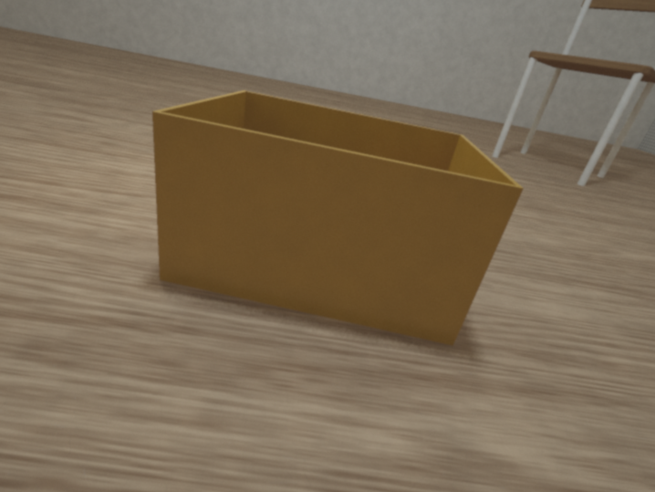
How far is pixel column 398, row 260 from where the picture was taken? Reply in plain English. It's 43.0 cm away.
For this photo, is pixel column 427, row 308 or pixel column 460, row 193 closer to the camera? Reply in plain English. Pixel column 460, row 193 is in front.
What distance is pixel column 336, row 176 from the camera at? Reply in plain English. About 39.3 cm.
Quick one: depth of pixel column 270, row 229? Reply in plain English. Somewhere near 43.2 cm.
camera to pixel column 471, row 312 distance pls
Reply in plain English. Its depth is about 55.2 cm.
Along the viewing direction, how far away is pixel column 326, row 352? Reply in plain English. I'd say 42.7 cm.
Estimate the distance that separates pixel column 326, row 352 and pixel column 336, row 176. Reply in plain English. 20.4 cm
Between pixel column 398, row 260 and pixel column 427, row 308, how far is it? Reply in plain English. I'd say 7.7 cm.
